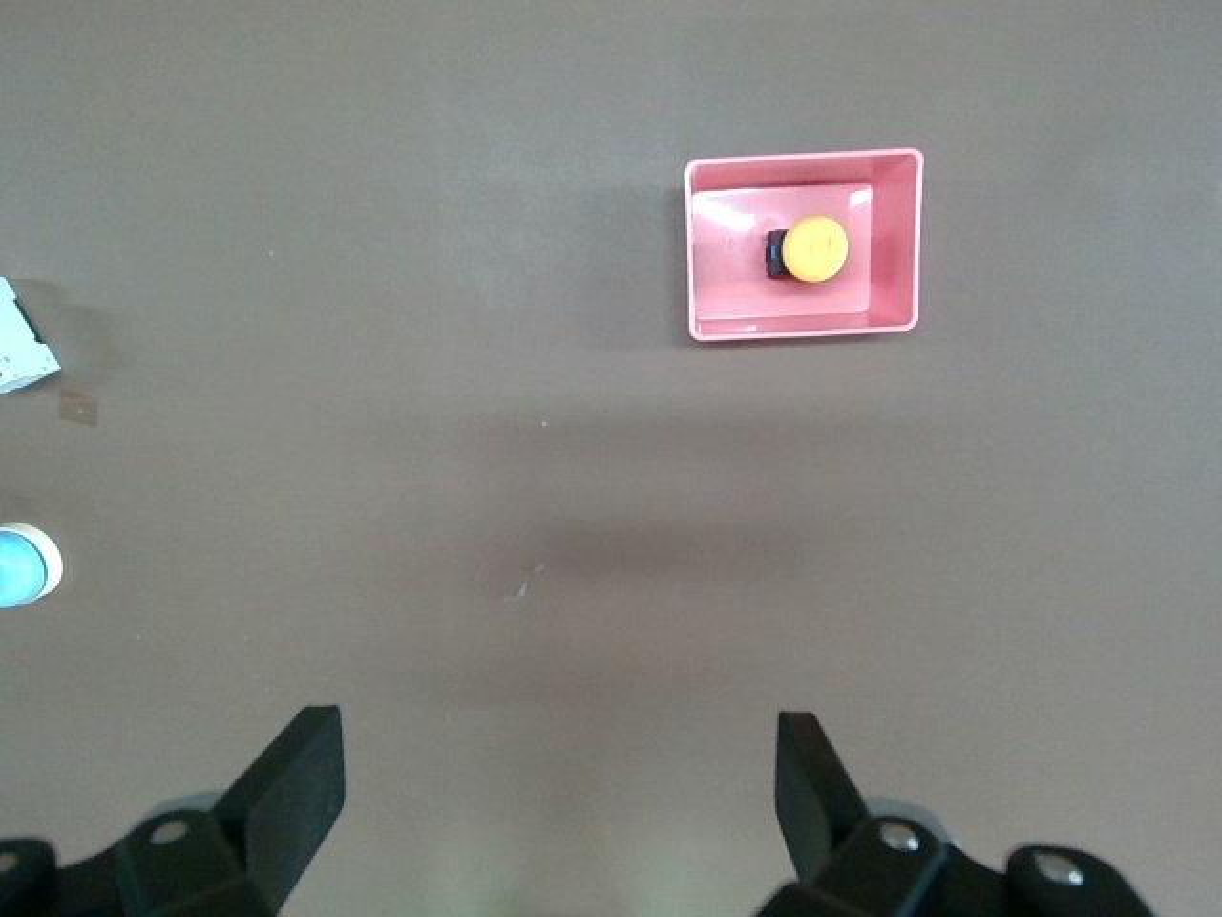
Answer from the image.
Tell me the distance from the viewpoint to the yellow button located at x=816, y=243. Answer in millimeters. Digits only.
445
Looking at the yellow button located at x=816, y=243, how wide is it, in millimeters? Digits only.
39
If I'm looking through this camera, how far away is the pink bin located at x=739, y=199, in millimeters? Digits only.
515
